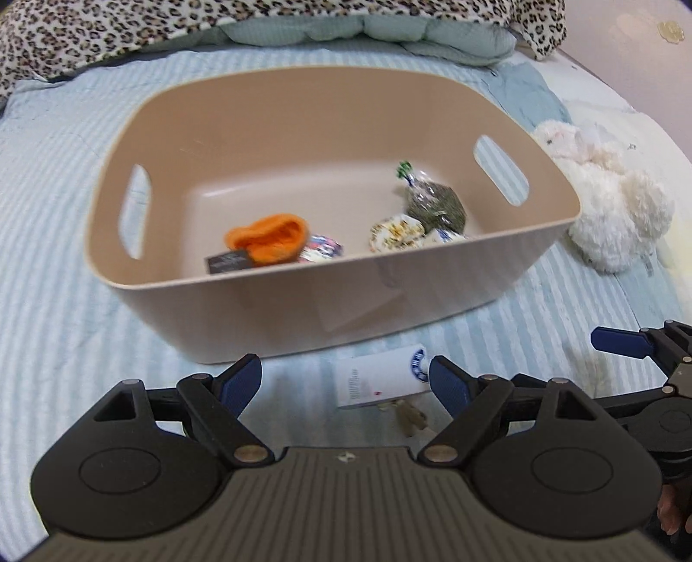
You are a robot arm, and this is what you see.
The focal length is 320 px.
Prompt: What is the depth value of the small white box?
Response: I'd say 0.183 meters.

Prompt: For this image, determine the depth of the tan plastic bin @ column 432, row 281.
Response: The tan plastic bin @ column 432, row 281 sits about 0.160 meters away.

